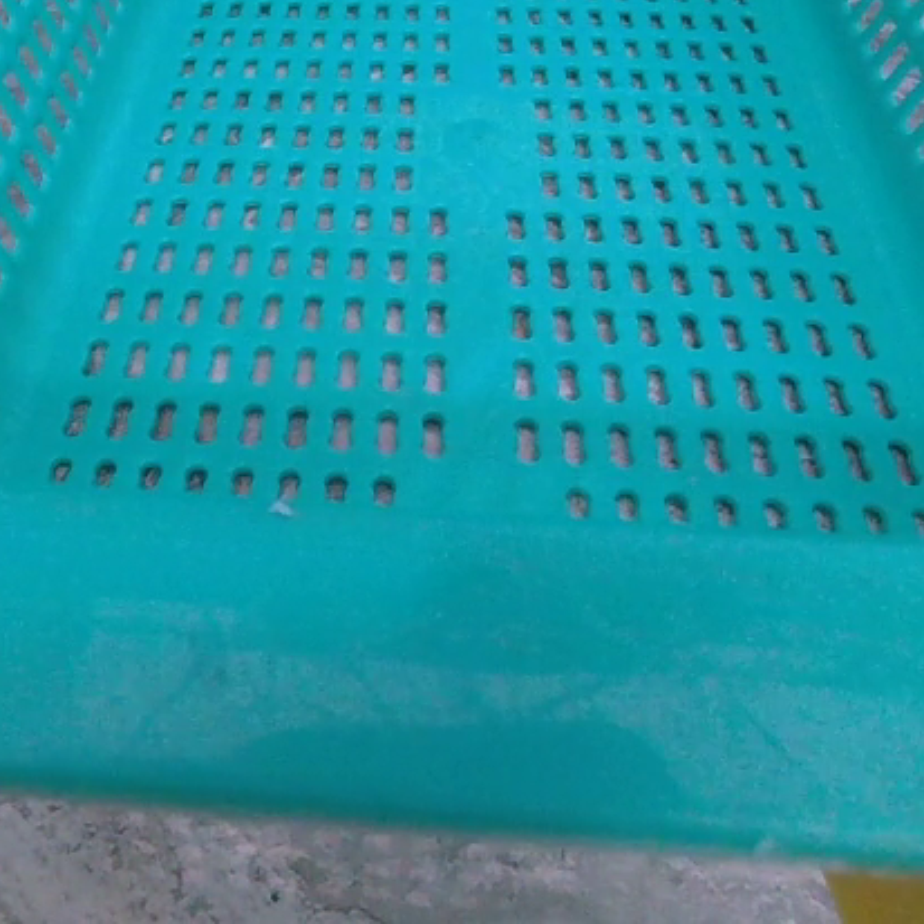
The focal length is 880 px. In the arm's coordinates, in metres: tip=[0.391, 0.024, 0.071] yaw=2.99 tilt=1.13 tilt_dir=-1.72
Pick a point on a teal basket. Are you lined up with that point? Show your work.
Teal basket: at (392, 336)
Where the gripper would land if lowered vertically: (353, 836)
Error right in the picture ≈ 0.010 m
Error up in the picture ≈ 0.100 m
Picture right, in the arm's axes = (cos(yaw), sin(yaw)) = (cos(2.99), sin(2.99)) = (-0.989, 0.151)
Picture up, in the arm's axes = (-sin(yaw), cos(yaw)) = (-0.151, -0.989)
Move = error right × picture right + error up × picture up = 0.010 × (-0.989, 0.151) + 0.100 × (-0.151, -0.989) = (-0.025, -0.097) m
Goal = tip + move = (0.391, 0.024) + (-0.025, -0.097) = (0.366, -0.073) m
Distance to move = √((-0.025)² + (-0.097)²) = 0.100 m
Lined up (within 0.02 m)? 0.100 ≥ 0.02, so no
